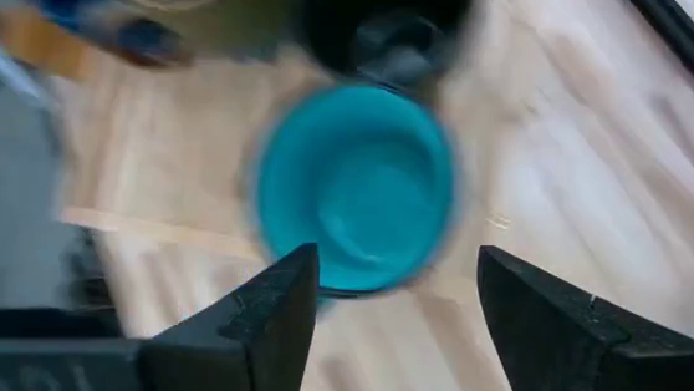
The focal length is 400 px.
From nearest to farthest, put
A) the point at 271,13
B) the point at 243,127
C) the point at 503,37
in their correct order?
the point at 271,13
the point at 243,127
the point at 503,37

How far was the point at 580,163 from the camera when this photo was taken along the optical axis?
1.344 feet

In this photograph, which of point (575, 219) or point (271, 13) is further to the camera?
point (575, 219)

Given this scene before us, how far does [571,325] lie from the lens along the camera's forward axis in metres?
0.063

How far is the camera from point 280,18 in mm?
269

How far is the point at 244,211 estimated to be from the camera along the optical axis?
327 millimetres

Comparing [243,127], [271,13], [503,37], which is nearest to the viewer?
[271,13]

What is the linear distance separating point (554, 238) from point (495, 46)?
230mm

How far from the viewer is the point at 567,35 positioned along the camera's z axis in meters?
0.440

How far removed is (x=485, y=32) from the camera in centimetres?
47.1

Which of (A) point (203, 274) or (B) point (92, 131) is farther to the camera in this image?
(A) point (203, 274)

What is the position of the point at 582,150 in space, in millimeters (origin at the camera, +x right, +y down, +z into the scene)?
(247, -48, 412)

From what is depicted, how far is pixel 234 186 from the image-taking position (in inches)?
13.22

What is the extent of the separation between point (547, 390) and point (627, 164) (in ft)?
1.357

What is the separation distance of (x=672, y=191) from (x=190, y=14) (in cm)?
44.4

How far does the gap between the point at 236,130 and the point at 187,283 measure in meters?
0.282

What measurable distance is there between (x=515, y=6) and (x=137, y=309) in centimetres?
62.1

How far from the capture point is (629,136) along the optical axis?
0.400 metres

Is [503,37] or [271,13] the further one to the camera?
[503,37]

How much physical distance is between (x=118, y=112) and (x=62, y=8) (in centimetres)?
10.5

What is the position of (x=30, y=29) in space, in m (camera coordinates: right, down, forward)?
(-0.421, -0.221, 0.542)

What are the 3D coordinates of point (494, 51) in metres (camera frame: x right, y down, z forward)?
(0.173, -0.168, 0.463)

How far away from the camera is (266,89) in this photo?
1.133 feet
